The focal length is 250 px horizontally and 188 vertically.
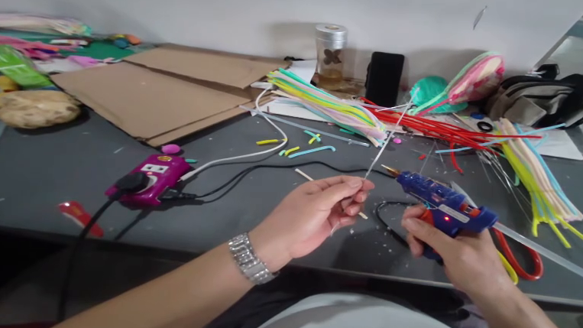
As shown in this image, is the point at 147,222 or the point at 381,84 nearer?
the point at 147,222

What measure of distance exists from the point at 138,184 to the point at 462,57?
2.388 feet

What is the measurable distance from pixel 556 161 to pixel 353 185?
0.540 m

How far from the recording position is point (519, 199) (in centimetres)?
36.6

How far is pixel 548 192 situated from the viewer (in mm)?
339

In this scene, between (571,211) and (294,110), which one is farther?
(294,110)

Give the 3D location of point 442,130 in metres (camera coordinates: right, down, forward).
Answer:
(0.322, -0.096, 0.470)

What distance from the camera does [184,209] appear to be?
443 millimetres

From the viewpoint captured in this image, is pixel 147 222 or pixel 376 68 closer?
pixel 147 222

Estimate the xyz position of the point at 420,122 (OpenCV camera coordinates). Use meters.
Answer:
(0.281, -0.123, 0.495)

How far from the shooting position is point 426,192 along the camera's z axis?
21.7 centimetres

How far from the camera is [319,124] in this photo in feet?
1.786

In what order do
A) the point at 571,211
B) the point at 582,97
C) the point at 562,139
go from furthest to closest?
the point at 562,139 > the point at 582,97 > the point at 571,211

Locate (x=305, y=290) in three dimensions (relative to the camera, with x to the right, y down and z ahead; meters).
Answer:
(0.031, 0.285, 0.465)

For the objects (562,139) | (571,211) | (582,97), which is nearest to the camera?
(571,211)

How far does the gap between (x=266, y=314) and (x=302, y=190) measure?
312 millimetres

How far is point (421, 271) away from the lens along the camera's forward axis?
1.059 feet

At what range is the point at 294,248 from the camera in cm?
25.2

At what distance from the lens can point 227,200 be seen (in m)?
0.441

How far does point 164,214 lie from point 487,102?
734 mm

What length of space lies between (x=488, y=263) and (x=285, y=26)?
0.751 metres

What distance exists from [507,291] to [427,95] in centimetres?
53.1

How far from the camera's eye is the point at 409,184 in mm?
229
